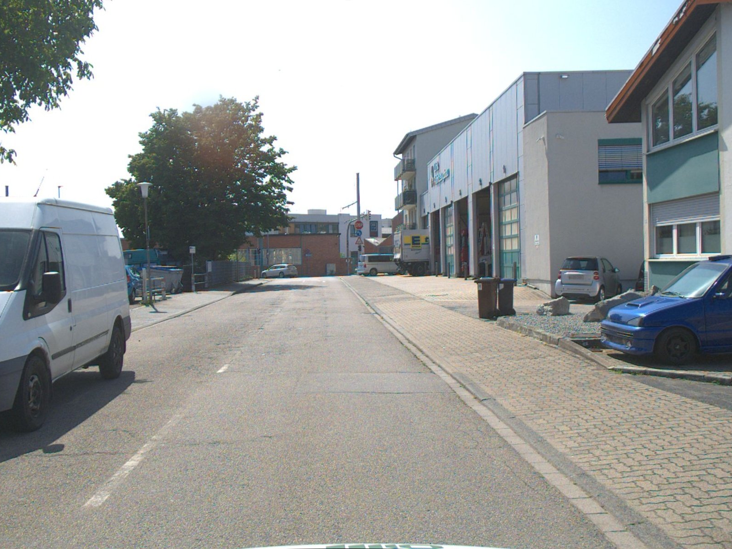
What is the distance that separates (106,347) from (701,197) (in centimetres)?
1395

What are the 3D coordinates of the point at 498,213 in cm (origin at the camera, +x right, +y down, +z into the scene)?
(669, -293, 3738)

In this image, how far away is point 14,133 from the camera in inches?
605

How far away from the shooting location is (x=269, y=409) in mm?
7896

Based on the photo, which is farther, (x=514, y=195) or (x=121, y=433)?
(x=514, y=195)

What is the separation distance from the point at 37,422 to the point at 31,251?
5.64 feet

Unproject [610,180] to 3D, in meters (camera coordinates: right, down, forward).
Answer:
(9.18, -3.36, 27.99)

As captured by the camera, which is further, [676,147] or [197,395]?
[676,147]

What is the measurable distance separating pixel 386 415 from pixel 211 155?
148ft

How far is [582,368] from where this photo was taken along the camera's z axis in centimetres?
992

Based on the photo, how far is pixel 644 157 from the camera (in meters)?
20.1

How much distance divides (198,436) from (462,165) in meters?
40.4

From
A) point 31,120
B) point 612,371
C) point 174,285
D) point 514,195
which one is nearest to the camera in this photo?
point 612,371

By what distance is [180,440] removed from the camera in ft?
21.1

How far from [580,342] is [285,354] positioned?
15.8 ft

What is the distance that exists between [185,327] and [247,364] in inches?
291

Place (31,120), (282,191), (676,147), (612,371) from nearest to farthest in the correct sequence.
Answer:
(612,371) < (31,120) < (676,147) < (282,191)

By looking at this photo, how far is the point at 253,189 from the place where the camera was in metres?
50.3

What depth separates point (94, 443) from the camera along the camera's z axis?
6.52m

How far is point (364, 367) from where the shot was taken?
10.9 m

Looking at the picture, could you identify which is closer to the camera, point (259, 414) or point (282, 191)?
point (259, 414)

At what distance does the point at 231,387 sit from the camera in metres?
9.23

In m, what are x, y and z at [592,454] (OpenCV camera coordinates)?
(1.78, 1.35, 5.85)
